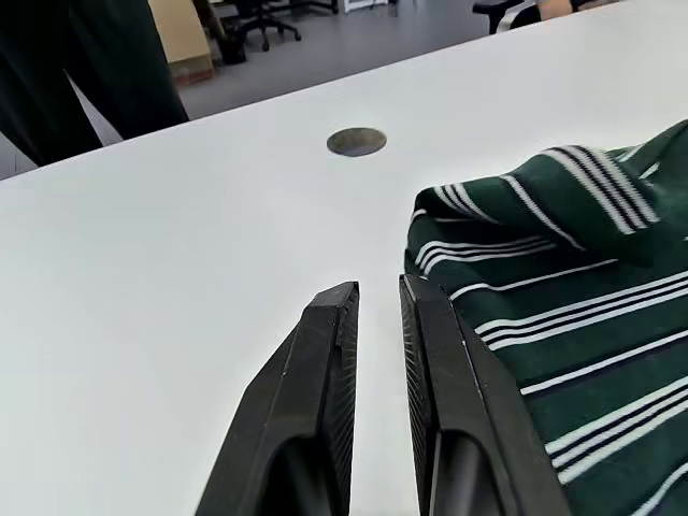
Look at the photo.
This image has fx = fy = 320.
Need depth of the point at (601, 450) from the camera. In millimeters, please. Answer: 128
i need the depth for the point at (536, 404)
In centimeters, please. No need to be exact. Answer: 14
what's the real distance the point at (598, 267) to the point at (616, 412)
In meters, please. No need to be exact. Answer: 0.07
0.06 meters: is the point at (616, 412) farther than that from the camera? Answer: yes
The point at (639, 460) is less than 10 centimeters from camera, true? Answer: no
